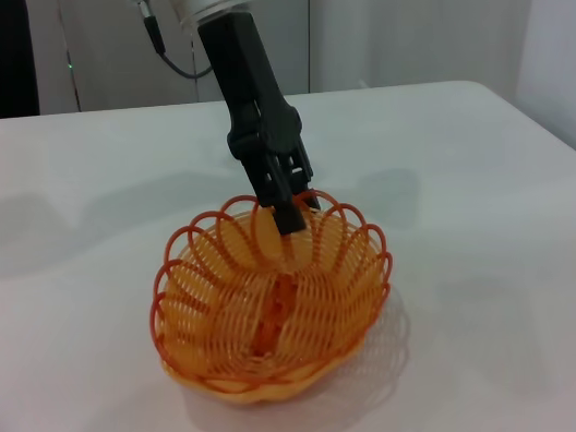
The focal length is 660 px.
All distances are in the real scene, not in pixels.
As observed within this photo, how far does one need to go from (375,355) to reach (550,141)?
0.403 metres

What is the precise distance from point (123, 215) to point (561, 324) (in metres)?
0.354

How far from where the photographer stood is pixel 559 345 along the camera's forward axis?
0.437 metres

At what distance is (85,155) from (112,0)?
1.233m

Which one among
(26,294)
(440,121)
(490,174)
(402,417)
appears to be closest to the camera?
(402,417)

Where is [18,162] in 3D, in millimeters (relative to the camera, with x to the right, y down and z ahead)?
(-260, -52, 646)

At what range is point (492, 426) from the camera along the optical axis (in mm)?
378

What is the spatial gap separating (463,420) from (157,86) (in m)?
1.676

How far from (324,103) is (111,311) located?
1.400 feet

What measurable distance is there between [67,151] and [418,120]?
38.3cm

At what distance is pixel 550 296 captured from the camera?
0.481 metres

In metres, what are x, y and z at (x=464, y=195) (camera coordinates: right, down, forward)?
(0.162, -0.019, 0.607)

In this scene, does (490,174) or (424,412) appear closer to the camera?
(424,412)

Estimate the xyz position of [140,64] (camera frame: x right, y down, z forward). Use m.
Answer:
(-0.412, -0.422, 1.863)

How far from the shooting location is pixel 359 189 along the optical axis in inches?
24.15

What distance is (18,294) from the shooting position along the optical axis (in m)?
0.474

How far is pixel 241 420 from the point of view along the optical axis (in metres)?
0.379

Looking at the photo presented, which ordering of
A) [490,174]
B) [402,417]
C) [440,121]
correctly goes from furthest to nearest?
[440,121] → [490,174] → [402,417]

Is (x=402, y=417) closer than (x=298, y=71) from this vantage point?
Yes

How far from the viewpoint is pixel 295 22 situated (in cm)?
205.2

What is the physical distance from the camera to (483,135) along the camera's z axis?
72.0 cm

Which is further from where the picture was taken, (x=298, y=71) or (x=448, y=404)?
(x=298, y=71)

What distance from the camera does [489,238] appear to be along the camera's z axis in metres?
0.546
